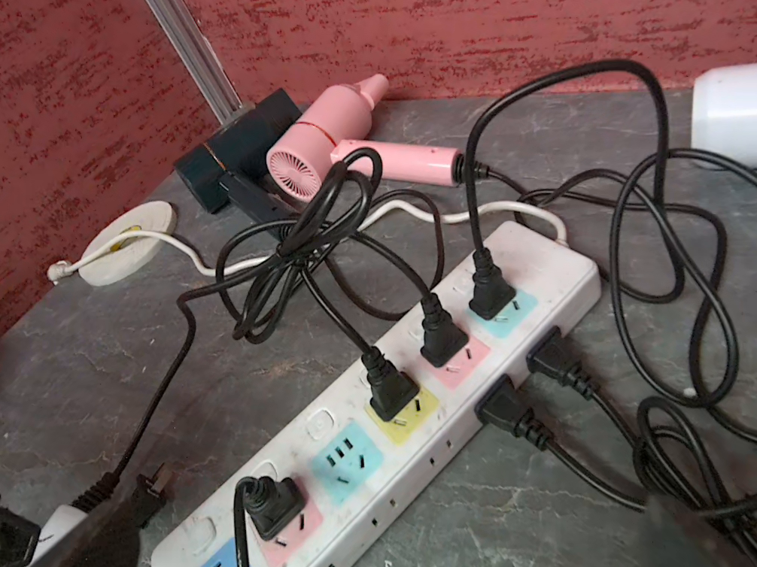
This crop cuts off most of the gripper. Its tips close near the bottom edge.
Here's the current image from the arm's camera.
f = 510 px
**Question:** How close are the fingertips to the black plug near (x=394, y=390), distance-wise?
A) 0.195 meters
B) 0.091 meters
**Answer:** A

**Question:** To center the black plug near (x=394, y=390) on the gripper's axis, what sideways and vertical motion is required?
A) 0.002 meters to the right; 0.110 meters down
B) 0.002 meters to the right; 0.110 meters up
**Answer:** A

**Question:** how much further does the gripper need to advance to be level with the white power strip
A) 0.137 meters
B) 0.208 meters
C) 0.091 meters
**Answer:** A

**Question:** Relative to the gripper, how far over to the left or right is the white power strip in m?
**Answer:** 0.017 meters to the left

